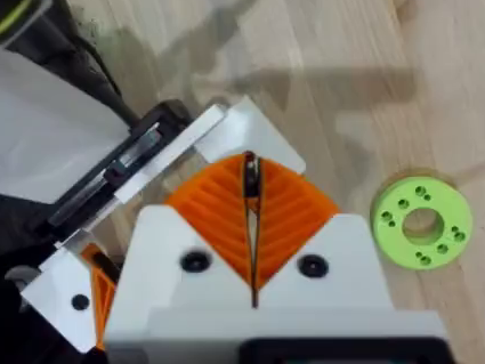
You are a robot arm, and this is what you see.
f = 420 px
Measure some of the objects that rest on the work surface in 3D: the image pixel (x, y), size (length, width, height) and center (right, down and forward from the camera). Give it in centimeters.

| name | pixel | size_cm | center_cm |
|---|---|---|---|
| green ring | [390, 208] | [9.0, 8.6, 2.1] | [16.7, 3.7, 39.8] |

